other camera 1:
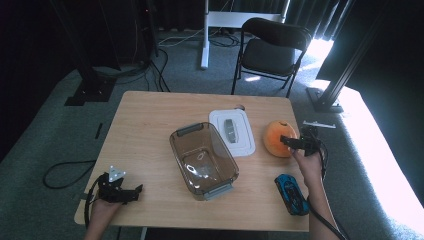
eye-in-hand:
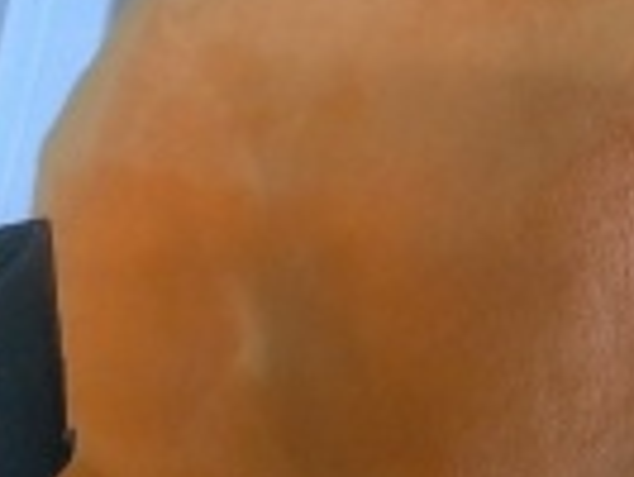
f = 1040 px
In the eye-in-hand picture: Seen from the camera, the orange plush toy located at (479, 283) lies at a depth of 10 cm.
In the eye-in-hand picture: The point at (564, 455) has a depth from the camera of 9 cm.
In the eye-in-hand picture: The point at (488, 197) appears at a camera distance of 10 cm.
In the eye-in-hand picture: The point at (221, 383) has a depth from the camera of 11 cm.
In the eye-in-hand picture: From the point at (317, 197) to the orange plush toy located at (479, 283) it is 2 cm.
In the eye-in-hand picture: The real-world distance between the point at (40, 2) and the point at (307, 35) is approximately 18 cm.
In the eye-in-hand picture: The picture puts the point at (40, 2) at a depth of 27 cm.
